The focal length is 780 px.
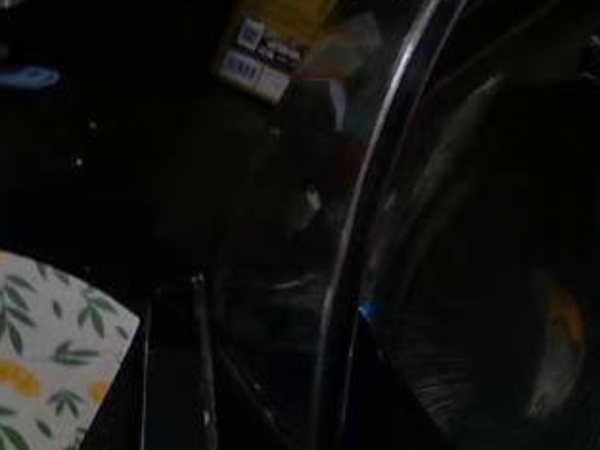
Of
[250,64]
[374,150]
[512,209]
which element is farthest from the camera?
[250,64]

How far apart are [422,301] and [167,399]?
0.076 meters

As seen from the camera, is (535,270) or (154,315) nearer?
(154,315)

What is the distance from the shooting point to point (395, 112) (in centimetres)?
7.1

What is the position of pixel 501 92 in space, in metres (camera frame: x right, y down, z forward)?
(0.035, -0.024, 0.144)

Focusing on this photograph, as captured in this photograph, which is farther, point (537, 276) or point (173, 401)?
point (537, 276)

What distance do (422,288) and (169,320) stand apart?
6.9 centimetres

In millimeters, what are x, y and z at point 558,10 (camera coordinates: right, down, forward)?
(43, -37, 139)

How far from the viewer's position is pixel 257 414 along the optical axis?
7.7 centimetres

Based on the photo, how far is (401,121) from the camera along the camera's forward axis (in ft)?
0.233

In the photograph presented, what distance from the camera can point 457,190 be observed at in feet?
0.472

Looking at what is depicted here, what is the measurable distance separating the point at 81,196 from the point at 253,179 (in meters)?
0.290

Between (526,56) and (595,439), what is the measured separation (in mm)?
78

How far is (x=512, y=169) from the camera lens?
5.94 inches

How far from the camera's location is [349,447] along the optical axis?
2.81 inches

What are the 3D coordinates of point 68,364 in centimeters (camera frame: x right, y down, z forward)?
(-8.3, 5.0, 27.4)

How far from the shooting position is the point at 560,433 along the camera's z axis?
0.162 m

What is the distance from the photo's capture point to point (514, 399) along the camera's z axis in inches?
6.14

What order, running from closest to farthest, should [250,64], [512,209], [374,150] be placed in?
[374,150] < [512,209] < [250,64]

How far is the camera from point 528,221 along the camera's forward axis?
15.5 cm
